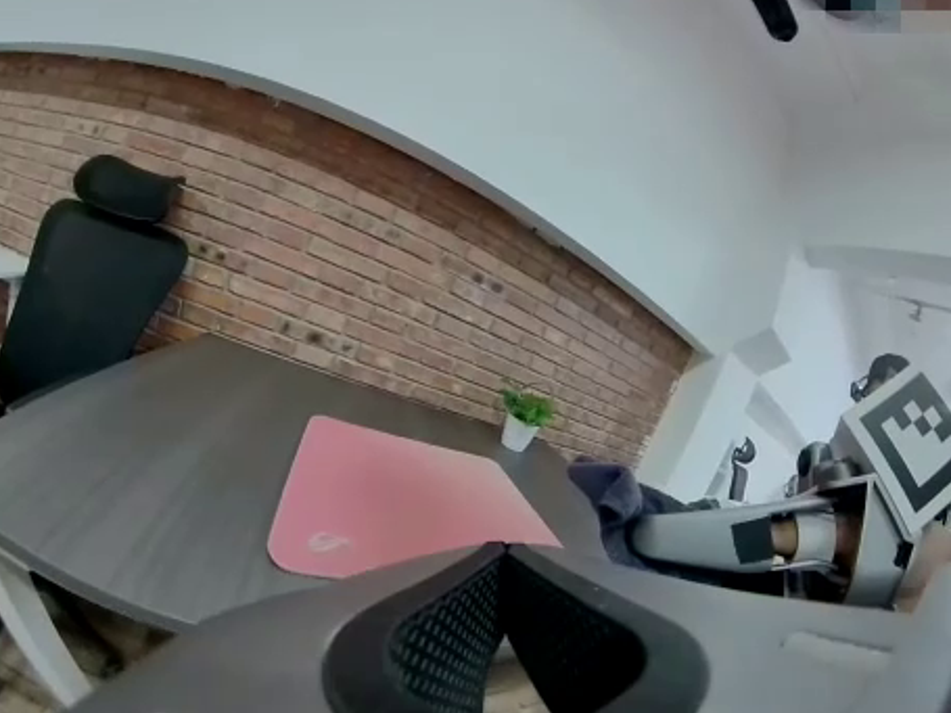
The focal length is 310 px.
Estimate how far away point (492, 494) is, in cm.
61.1
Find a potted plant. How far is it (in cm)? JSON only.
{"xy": [529, 412], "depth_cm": 95.0}
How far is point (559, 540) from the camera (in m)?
0.536
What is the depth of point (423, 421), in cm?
84.5
